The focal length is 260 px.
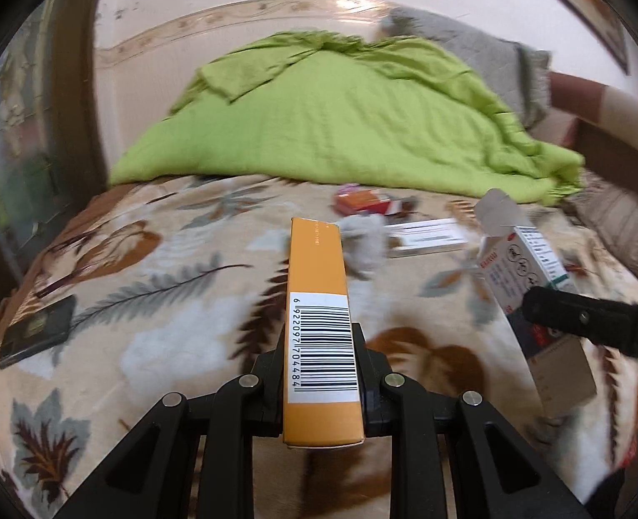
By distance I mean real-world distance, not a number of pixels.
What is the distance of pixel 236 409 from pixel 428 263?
27.0 centimetres

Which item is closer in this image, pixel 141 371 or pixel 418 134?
pixel 141 371

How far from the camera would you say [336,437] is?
0.063m

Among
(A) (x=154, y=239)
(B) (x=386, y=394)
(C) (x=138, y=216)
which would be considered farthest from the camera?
(C) (x=138, y=216)

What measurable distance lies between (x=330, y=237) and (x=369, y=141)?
1.470ft

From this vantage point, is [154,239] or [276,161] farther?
[276,161]

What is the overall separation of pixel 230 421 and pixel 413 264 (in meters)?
0.262

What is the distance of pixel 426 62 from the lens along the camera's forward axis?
0.535 meters

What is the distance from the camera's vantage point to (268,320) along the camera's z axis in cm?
20.6

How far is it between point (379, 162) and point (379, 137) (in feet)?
0.293

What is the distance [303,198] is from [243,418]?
379 millimetres

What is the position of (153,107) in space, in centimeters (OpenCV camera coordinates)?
(-63.9, -59.1, 70.9)

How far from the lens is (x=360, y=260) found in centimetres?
24.8

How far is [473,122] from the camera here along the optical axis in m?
0.535

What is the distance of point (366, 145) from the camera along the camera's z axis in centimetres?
48.1

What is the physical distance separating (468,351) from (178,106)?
876 mm

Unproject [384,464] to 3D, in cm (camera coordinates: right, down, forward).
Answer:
(3.8, 11.9, 11.0)

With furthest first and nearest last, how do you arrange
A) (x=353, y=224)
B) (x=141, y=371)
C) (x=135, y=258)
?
1. (x=135, y=258)
2. (x=353, y=224)
3. (x=141, y=371)

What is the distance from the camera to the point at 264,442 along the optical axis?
0.399 ft

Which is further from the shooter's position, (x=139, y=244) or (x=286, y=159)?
(x=286, y=159)

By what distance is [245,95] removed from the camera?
469 mm

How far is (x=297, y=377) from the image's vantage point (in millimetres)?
75

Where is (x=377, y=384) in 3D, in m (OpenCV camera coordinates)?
(0.020, 0.042, 0.077)
